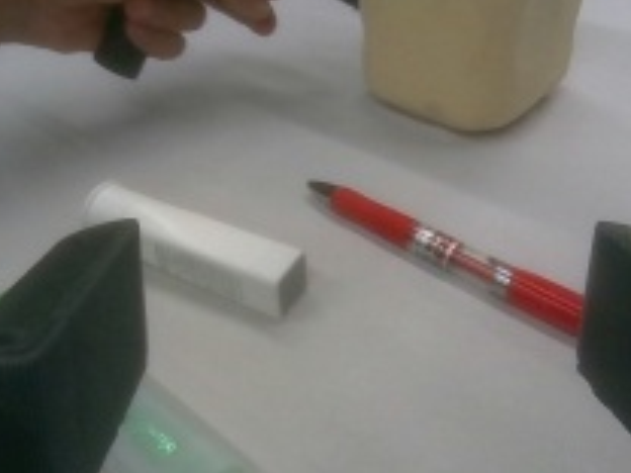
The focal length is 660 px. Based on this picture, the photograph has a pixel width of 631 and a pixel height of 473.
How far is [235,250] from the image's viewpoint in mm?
230

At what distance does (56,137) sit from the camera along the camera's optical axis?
33.5 centimetres

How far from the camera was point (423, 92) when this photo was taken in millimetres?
306

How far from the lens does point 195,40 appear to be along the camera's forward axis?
41.3 centimetres

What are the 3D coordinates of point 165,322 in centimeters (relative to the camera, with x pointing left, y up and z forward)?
(5.3, -3.0, 23.4)

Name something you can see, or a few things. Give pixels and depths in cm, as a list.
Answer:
- green marker [177, 468]: 17.2 cm
- red pen [450, 253]: 23.8 cm
- white tube [192, 250]: 23.6 cm

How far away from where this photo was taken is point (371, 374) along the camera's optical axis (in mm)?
211

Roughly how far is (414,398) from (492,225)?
8.9 centimetres

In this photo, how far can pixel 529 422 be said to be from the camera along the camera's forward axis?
7.66 inches

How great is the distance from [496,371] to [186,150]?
0.182 m

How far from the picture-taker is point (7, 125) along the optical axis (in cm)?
34.7

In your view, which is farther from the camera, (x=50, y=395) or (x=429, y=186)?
(x=429, y=186)

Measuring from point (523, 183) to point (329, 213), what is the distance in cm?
8.4

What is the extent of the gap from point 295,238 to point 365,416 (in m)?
0.087

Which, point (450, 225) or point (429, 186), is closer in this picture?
point (450, 225)

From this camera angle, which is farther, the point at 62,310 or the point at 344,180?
the point at 344,180

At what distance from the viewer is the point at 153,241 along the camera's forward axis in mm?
245

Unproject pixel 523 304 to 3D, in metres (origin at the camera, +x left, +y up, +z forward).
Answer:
(-0.069, -0.023, 0.222)
